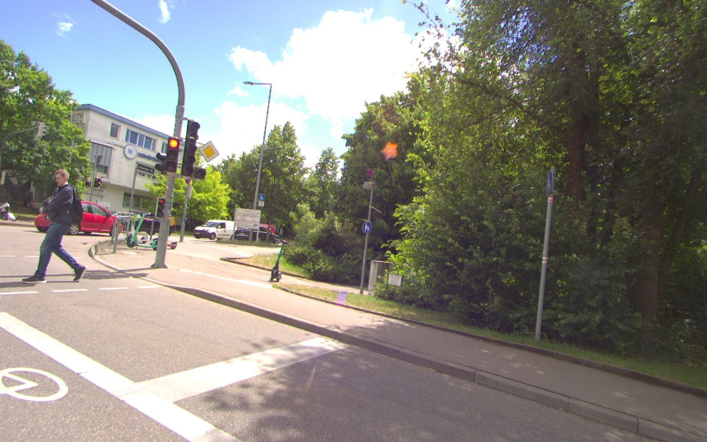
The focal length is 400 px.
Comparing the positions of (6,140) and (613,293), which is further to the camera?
(6,140)

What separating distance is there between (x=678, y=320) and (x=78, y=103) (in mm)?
39897

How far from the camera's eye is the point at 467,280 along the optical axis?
8038mm

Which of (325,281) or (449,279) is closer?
(449,279)

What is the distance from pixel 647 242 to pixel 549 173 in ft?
6.99

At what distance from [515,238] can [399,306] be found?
3.60m

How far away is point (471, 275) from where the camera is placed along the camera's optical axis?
8.16 metres

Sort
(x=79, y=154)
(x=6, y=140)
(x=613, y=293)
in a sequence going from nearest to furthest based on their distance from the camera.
(x=613, y=293) → (x=6, y=140) → (x=79, y=154)

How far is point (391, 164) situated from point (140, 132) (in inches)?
1238

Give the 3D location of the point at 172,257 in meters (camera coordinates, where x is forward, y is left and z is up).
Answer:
(12.86, 5.82, -1.15)

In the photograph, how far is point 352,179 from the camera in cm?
2692

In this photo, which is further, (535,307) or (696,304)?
(696,304)

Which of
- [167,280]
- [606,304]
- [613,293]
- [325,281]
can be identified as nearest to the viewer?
[613,293]

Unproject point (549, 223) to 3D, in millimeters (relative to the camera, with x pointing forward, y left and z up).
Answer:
(7987, -3857, -58)

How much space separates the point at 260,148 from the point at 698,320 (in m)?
24.5

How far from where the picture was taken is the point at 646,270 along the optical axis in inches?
327

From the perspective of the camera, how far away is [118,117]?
40752 mm

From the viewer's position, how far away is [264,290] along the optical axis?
362 inches

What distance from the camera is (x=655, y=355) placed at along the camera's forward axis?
7.80 meters

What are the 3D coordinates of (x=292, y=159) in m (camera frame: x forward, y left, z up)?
(27.97, 4.20, 4.10)

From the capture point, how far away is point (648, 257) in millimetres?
8340

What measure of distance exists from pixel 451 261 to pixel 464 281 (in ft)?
1.84

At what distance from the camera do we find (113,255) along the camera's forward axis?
36.8 feet
